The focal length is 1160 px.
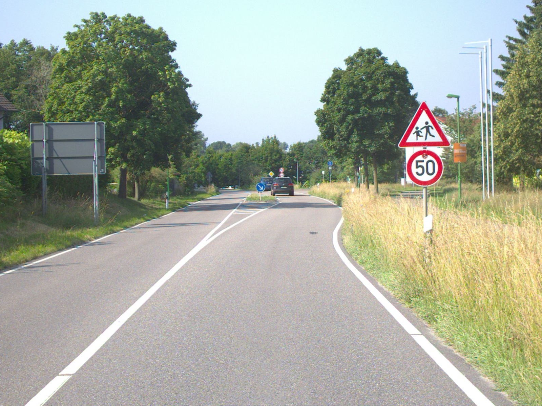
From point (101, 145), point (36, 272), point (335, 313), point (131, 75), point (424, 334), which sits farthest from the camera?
point (131, 75)

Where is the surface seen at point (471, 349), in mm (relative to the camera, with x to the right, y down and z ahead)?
(1756, 1280, 10194)

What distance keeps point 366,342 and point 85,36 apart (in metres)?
55.4

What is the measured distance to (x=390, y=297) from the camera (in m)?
15.0

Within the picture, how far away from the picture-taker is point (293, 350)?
1028cm

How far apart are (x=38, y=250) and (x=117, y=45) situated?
37.1 m

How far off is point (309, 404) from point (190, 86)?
5470cm

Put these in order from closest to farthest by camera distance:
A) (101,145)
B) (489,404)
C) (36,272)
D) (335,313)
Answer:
(489,404) → (335,313) → (36,272) → (101,145)

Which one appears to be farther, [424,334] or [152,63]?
[152,63]

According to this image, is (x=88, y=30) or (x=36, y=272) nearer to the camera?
(x=36, y=272)

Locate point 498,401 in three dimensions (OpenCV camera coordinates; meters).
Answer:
(1.58, 1.37, 8.07)

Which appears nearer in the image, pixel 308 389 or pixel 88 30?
pixel 308 389

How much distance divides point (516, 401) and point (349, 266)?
11864 millimetres

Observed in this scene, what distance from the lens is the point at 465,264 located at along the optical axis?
12613mm

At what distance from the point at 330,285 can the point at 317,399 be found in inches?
342

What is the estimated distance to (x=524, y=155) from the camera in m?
58.3

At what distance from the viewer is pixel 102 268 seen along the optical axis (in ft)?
65.9

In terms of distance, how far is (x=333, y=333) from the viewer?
38.0 feet

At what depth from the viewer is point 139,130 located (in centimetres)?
6140

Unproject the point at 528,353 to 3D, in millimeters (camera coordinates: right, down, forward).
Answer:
(1931, 1121, 8680)

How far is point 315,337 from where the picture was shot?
11142 mm

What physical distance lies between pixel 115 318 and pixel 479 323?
406 centimetres

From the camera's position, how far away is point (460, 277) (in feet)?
39.9
